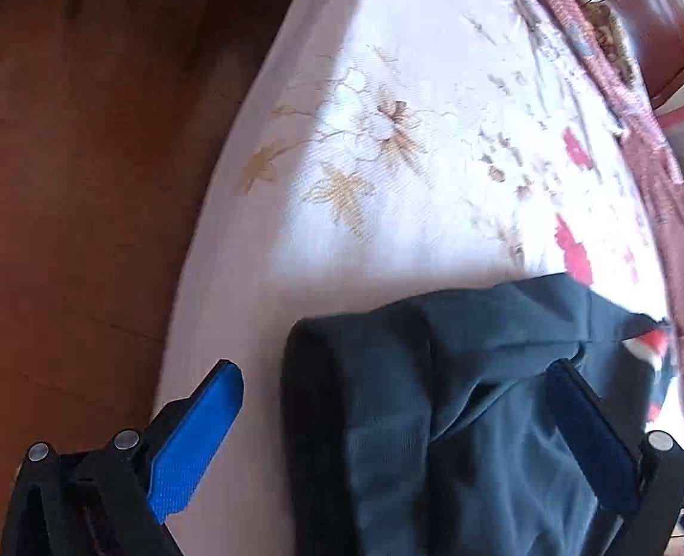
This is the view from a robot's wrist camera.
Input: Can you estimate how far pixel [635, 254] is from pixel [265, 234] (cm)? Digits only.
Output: 70.0
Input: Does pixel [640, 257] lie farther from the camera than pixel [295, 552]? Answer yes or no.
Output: Yes
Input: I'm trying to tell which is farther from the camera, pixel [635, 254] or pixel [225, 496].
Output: pixel [635, 254]
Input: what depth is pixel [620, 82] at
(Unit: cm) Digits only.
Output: 76.4
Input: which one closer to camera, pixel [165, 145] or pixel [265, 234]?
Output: pixel [265, 234]
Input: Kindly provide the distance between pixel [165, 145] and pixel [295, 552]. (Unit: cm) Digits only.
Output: 71.2
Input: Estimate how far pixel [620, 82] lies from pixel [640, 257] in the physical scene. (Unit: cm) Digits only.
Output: 65.9
